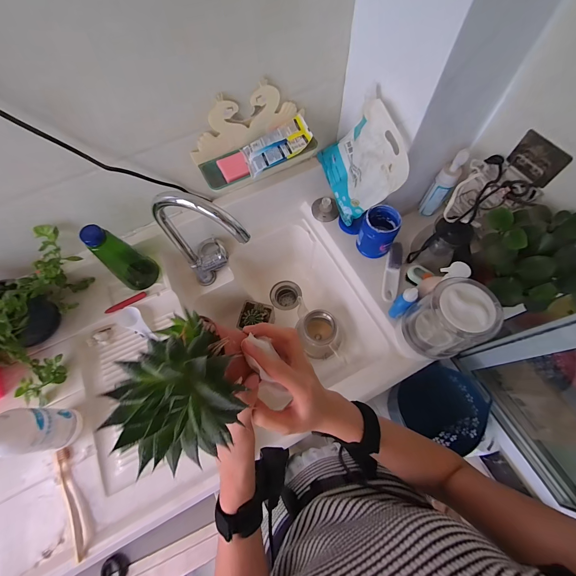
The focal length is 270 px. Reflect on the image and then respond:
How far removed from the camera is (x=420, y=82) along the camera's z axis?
0.466 metres

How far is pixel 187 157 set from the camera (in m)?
0.577

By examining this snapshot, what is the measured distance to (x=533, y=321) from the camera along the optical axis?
920 millimetres

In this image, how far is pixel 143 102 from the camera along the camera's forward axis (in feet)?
1.576

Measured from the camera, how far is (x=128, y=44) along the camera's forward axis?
1.400 ft

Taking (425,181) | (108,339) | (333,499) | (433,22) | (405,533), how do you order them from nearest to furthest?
1. (405,533)
2. (333,499)
3. (433,22)
4. (108,339)
5. (425,181)

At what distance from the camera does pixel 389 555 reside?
239 mm

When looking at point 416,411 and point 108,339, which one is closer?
point 108,339

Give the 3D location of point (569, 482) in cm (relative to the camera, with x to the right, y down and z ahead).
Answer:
(125.3, 86.6, 120.1)

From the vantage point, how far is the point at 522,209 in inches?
21.21

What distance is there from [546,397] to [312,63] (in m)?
1.581

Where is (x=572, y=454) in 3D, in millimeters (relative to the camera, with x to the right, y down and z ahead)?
(1242, 728, 1176)

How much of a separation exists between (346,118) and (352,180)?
0.510ft

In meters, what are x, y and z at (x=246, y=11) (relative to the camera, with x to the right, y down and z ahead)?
(-0.068, -0.455, 0.444)

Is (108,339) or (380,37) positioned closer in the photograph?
(380,37)

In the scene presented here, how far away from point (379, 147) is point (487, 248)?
1.015ft

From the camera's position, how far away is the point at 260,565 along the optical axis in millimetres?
311

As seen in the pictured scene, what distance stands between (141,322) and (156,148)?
15.23 inches

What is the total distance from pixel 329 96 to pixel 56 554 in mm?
1066

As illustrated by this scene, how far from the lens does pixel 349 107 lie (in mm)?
650

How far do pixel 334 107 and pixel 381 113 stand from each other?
194 mm

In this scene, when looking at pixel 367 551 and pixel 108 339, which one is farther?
pixel 108 339

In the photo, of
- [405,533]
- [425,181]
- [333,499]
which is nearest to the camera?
[405,533]
